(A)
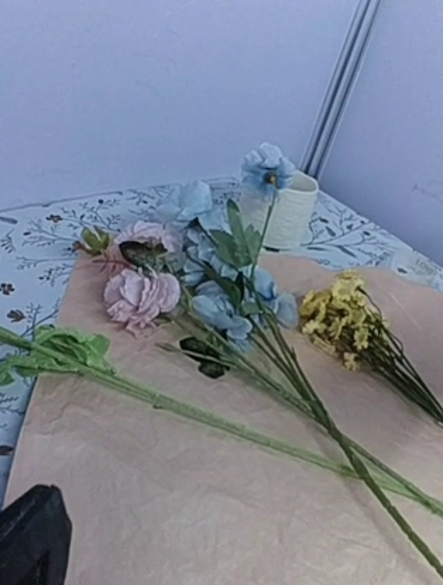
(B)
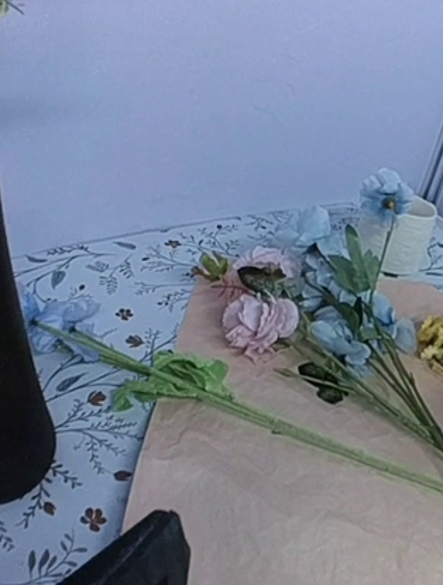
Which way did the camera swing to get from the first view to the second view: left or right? Left
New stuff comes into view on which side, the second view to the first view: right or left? Right
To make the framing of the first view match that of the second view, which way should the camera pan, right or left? Left
